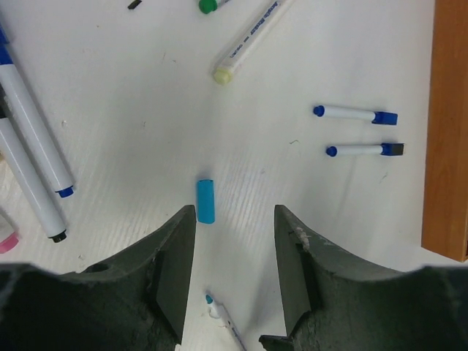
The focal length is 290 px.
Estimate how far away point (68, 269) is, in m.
0.171
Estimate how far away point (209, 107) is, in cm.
19.8
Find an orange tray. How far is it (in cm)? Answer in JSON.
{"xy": [446, 124], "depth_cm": 31.9}
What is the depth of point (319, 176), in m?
0.262
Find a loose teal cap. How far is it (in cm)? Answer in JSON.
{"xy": [206, 200], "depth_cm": 20.0}
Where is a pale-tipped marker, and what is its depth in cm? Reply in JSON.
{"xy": [248, 40], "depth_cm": 19.7}
